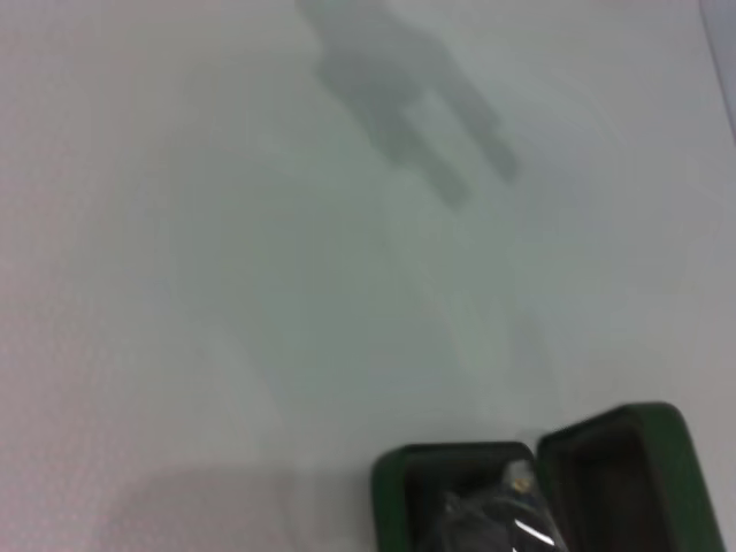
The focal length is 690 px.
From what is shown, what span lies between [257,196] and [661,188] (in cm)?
28.8

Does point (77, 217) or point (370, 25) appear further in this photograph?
point (370, 25)

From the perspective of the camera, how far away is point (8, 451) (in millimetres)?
188

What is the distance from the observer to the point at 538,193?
37.6cm

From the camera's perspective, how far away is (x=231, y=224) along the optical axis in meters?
0.262

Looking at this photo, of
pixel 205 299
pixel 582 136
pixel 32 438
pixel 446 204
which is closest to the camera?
pixel 32 438

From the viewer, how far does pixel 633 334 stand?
0.367 m

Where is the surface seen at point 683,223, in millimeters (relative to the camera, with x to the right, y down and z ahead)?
(194, -35, 443)

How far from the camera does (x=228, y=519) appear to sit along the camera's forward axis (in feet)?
0.696

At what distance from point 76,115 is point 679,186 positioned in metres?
0.370

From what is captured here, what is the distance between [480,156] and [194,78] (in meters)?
0.151

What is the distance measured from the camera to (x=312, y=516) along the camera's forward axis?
0.746ft

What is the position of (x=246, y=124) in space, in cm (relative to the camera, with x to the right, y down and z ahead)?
(-5.3, -6.3, 28.5)

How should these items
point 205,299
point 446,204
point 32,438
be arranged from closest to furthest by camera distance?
point 32,438
point 205,299
point 446,204

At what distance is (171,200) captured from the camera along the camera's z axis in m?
0.252

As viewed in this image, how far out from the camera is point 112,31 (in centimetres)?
26.6

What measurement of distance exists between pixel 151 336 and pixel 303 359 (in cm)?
5.5

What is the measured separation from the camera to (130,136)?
25.3 cm

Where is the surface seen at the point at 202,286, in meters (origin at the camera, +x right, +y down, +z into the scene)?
(-0.061, 0.003, 0.245)

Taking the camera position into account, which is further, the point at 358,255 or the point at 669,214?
the point at 669,214

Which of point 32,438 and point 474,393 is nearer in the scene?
point 32,438

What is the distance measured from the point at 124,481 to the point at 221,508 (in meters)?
0.030

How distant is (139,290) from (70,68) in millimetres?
86
